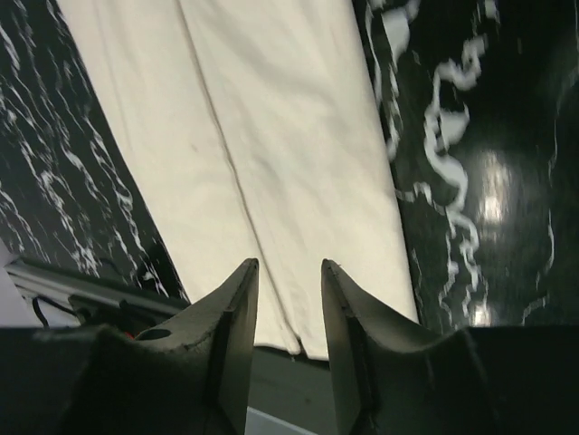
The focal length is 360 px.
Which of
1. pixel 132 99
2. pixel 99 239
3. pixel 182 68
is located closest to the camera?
pixel 182 68

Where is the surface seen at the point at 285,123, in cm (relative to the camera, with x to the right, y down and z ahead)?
(-0.5, -6.8, 24.8)

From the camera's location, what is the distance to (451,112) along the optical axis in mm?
200

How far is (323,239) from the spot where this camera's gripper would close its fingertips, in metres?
0.131

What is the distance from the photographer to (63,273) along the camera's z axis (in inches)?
21.94

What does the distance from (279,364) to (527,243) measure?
28.0cm

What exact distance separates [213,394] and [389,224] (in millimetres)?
202

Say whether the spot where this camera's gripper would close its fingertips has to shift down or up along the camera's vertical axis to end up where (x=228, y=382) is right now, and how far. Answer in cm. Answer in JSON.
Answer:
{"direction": "down", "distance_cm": 1.9}

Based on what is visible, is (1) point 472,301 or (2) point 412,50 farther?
(1) point 472,301

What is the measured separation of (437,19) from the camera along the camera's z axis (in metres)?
0.183

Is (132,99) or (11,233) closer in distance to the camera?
(132,99)

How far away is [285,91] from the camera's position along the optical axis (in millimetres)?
238

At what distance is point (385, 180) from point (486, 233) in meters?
0.071

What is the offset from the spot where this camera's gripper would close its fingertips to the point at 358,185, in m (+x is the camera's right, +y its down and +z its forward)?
(0.047, -0.044, 0.097)

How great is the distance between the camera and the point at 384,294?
27.5 cm

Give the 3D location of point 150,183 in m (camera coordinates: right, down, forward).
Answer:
(-0.140, -0.037, 0.348)

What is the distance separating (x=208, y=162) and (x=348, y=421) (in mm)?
251

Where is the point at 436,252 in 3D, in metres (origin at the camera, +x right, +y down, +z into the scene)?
(0.099, 0.021, 0.245)

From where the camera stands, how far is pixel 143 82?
0.289 meters

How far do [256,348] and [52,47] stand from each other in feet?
1.194

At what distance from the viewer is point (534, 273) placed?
22.0cm

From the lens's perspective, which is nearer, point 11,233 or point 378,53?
point 378,53

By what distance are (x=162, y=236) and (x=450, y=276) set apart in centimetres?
28.2

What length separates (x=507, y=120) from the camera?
0.190 meters

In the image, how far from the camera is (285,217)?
0.939 ft

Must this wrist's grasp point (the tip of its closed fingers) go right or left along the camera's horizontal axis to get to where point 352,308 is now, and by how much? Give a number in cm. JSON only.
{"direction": "right", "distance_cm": 1.7}

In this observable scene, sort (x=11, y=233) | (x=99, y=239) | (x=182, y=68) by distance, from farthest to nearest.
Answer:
(x=11, y=233) → (x=99, y=239) → (x=182, y=68)
